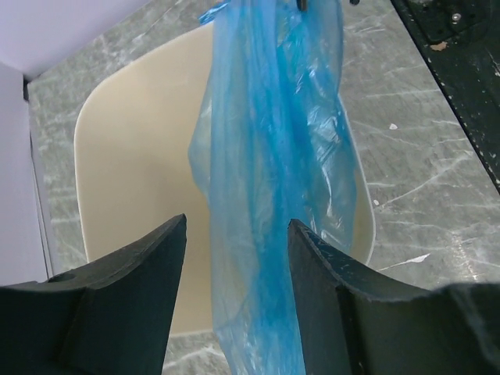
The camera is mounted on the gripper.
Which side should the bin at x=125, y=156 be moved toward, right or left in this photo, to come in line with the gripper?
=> Right
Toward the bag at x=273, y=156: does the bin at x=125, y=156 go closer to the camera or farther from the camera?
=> Closer
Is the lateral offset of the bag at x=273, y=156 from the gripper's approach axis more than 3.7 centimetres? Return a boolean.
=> False
